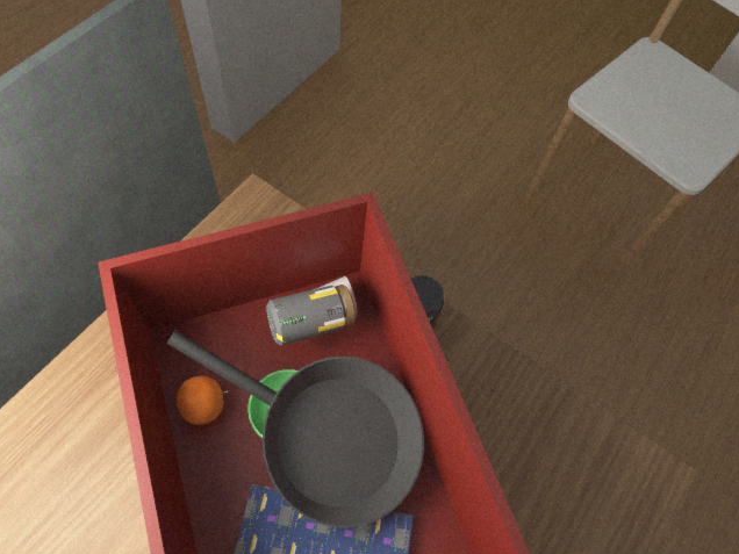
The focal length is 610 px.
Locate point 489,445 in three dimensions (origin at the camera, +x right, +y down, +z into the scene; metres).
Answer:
(0.191, 0.268, 0.974)

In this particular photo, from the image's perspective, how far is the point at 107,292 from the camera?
2.676ft

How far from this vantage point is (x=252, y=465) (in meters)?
0.933

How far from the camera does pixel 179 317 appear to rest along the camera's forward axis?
1.020 metres

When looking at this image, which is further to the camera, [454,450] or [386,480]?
[386,480]

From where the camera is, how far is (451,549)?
895 mm

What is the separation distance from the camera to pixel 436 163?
2165 millimetres

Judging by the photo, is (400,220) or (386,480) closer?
(386,480)

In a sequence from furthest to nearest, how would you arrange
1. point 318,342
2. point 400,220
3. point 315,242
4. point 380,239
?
point 400,220 → point 318,342 → point 315,242 → point 380,239

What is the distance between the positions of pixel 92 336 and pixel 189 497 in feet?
1.047

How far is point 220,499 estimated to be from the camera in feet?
2.975

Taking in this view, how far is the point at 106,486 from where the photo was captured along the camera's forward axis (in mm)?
908

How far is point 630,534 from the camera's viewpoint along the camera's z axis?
3.032 ft

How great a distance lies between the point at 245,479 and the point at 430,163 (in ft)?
4.865

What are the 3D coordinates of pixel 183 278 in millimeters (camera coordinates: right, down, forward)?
(-279, 2, 918)

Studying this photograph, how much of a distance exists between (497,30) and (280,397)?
2.109 meters

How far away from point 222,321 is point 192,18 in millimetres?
1098
